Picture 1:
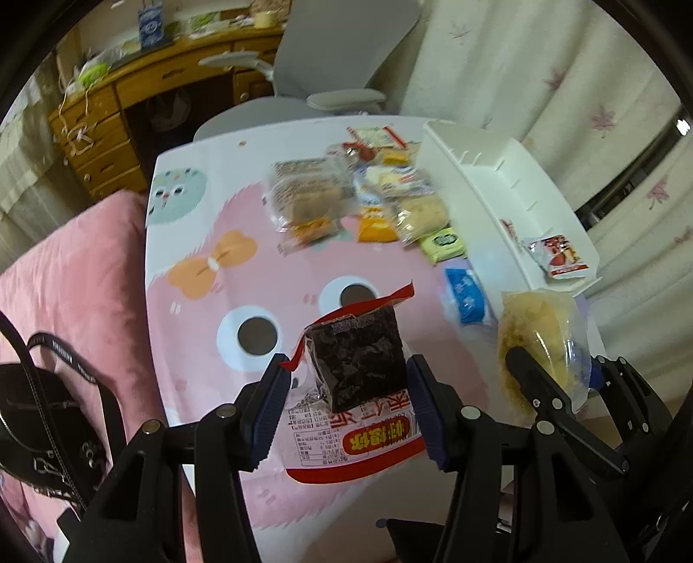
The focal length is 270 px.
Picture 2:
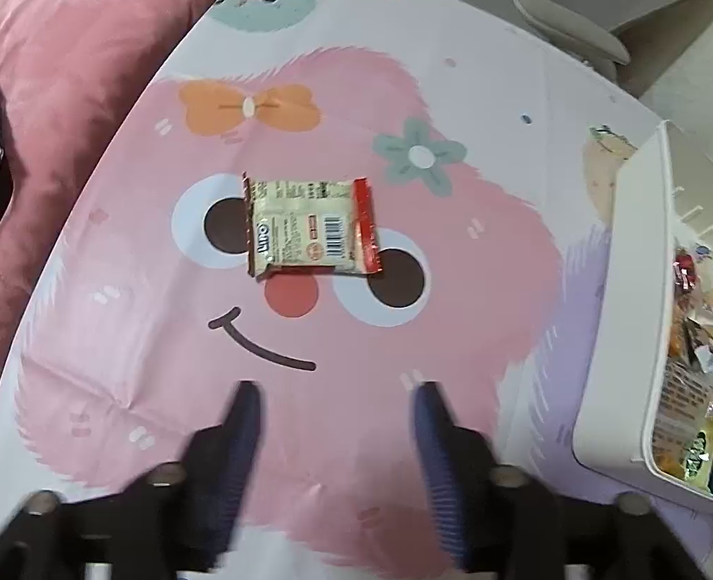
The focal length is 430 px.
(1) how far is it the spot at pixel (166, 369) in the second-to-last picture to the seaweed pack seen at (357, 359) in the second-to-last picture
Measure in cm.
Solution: 23.7 cm
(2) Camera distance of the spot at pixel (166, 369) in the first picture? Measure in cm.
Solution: About 23.2 cm.
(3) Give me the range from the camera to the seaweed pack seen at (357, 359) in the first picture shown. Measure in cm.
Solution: Somewhere near 10.7 cm.
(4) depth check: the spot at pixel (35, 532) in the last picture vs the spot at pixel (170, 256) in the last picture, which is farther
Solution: The spot at pixel (170, 256) in the last picture lies farther out.
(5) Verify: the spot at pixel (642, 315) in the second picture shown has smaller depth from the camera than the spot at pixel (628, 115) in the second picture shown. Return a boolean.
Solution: true
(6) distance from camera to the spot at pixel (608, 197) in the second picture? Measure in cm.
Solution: The spot at pixel (608, 197) in the second picture sits about 37.7 cm away.
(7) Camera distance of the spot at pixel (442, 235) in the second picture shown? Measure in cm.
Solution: The camera is 31.6 cm from the spot at pixel (442, 235) in the second picture shown.
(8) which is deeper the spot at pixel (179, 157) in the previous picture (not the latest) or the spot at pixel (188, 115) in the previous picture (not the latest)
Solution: the spot at pixel (188, 115) in the previous picture (not the latest)
